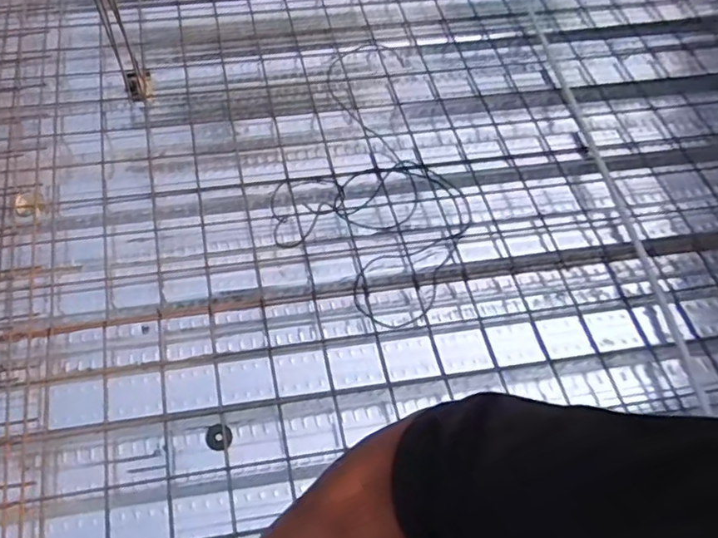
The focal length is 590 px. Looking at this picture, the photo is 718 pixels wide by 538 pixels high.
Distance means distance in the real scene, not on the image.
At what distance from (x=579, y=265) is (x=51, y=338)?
1.611 m

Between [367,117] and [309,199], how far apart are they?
18.00 inches

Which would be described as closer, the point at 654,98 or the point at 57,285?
the point at 57,285

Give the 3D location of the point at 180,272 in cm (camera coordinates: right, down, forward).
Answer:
(-54.0, 1.0, 170.6)

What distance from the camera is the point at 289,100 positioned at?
215.4 cm

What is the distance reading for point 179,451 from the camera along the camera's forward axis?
4.813ft

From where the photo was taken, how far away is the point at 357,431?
158.4 cm

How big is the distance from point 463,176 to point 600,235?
47.3 cm

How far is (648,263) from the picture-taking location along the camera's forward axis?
202.0cm

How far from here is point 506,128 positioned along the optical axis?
7.501 ft

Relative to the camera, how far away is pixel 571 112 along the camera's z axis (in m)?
2.308

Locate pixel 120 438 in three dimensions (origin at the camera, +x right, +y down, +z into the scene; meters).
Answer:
(-0.623, 0.441, 1.450)

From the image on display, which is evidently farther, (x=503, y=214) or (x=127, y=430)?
(x=503, y=214)

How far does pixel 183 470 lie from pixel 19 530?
398 mm

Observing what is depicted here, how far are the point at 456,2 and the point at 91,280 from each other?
1999 mm

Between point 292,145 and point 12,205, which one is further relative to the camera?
point 292,145

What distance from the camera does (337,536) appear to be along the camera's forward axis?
0.294 meters

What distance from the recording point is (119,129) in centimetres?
200.1

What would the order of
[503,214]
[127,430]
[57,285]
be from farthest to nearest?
1. [503,214]
2. [57,285]
3. [127,430]

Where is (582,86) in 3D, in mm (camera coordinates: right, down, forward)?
(832, -698, 2413)

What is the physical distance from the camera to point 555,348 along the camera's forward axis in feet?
5.811

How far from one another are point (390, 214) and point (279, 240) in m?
0.383

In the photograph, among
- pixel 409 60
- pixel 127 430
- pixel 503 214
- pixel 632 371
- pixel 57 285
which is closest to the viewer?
pixel 127 430
